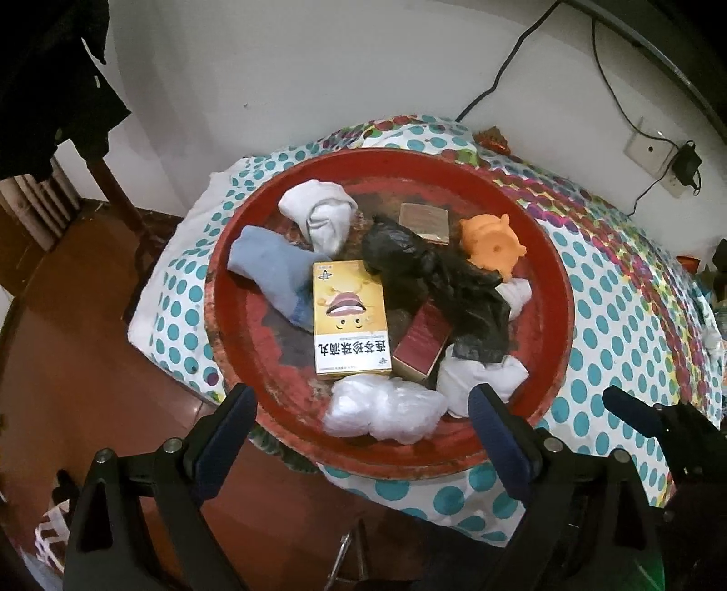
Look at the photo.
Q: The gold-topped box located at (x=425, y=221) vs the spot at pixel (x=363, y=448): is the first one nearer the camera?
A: no
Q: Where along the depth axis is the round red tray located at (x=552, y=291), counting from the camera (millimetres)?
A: 228 mm
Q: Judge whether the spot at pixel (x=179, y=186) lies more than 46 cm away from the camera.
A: yes
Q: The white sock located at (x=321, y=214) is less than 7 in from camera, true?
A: no
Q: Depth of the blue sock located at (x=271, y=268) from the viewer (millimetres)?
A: 204 mm
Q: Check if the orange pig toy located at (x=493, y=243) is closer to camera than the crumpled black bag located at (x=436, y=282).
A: no
